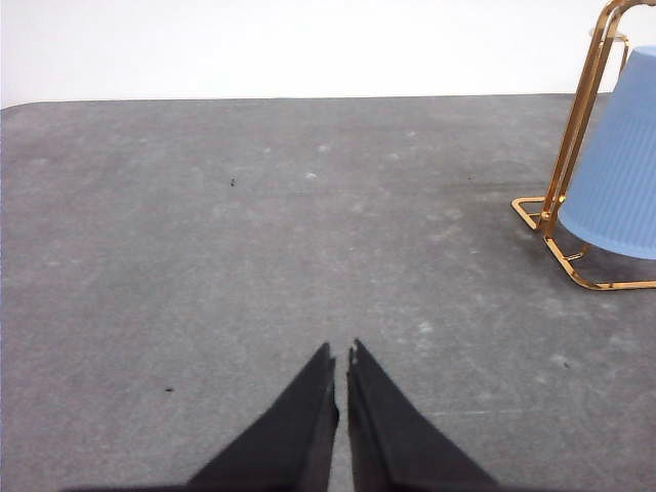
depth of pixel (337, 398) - 11.8 centimetres.
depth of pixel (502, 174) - 47.7 centimetres.
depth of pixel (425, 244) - 36.9 centimetres.
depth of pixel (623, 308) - 30.8 centimetres.
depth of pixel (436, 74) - 68.3 centimetres.
